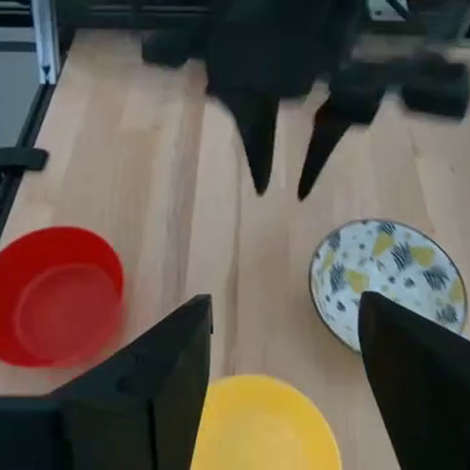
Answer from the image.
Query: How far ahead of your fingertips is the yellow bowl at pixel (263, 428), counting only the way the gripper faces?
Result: 151 millimeters
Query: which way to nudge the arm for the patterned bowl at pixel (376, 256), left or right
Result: Right
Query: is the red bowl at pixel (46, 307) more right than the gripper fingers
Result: No
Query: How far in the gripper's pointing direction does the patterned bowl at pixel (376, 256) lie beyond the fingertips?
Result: 252 millimeters
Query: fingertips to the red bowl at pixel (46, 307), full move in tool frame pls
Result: Left 183 millimeters, down 133 millimeters, forward 230 millimeters
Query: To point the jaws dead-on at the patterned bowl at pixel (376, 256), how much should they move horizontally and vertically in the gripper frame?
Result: Right 111 millimeters, down 93 millimeters
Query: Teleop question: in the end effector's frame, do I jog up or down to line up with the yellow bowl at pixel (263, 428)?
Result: Down
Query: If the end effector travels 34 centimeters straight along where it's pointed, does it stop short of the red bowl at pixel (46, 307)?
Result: No
